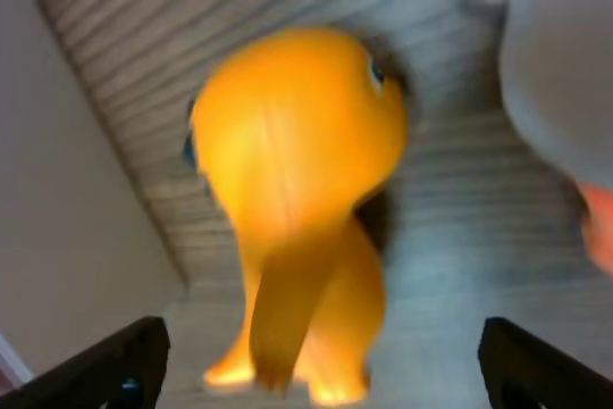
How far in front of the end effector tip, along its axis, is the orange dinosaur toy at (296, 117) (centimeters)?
Around 3.3 cm
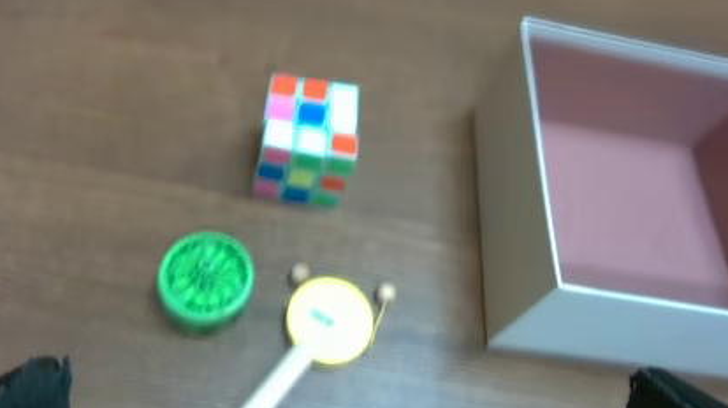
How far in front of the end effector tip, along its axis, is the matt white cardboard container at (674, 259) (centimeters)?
Around 27.0 cm
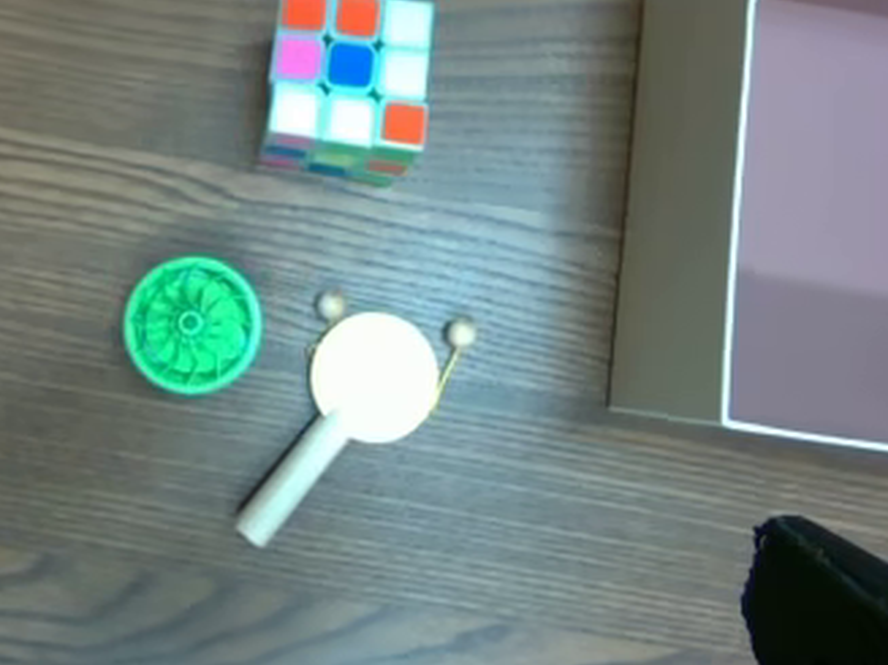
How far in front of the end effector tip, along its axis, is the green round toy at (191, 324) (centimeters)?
Around 21.1 cm
